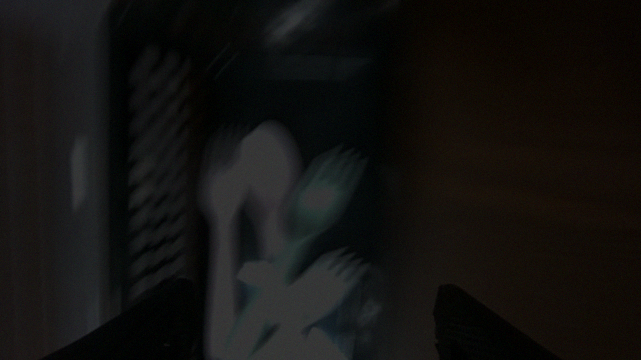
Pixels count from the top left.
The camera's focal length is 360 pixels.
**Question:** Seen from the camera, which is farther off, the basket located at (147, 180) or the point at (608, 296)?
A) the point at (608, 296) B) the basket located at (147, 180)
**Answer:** A

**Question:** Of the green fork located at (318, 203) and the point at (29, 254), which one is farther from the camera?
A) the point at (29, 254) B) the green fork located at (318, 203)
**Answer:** A

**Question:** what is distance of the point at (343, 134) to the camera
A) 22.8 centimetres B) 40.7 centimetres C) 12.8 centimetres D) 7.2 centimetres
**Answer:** A

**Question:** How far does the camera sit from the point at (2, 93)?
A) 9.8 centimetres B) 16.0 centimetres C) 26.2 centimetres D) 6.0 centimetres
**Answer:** C

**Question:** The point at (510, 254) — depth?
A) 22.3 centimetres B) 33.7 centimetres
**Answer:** A

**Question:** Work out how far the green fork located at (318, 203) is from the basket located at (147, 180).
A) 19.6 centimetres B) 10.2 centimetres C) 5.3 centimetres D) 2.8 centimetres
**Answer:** B

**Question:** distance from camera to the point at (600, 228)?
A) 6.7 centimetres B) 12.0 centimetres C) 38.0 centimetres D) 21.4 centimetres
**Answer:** D

